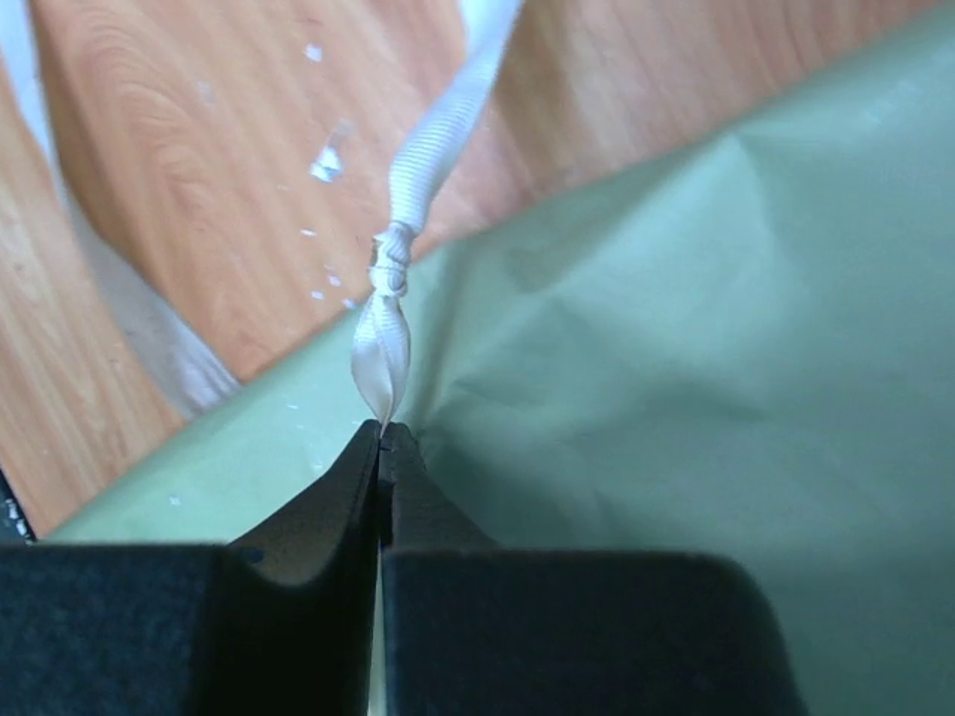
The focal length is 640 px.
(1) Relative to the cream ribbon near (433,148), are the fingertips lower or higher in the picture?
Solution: The fingertips are lower in the picture.
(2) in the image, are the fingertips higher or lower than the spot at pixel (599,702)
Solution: In the image, the fingertips appear higher than the spot at pixel (599,702).
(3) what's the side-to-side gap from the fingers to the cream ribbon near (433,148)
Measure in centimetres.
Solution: Maybe 1.1 cm right.
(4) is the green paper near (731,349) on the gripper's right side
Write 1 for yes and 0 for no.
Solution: 1
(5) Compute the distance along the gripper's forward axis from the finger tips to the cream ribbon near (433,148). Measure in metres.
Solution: Around 0.049 m to go.
